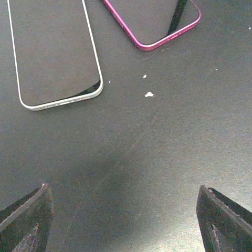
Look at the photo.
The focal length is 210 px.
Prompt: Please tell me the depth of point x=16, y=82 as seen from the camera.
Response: Approximately 181 millimeters

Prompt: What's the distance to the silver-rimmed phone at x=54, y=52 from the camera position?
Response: Approximately 190 millimeters

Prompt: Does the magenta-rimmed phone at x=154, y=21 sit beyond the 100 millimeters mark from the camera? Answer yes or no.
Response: Yes

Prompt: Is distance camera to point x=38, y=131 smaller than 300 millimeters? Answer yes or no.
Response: Yes

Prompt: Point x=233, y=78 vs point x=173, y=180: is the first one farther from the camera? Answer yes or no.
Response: Yes

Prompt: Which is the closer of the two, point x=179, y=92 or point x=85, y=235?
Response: Point x=85, y=235

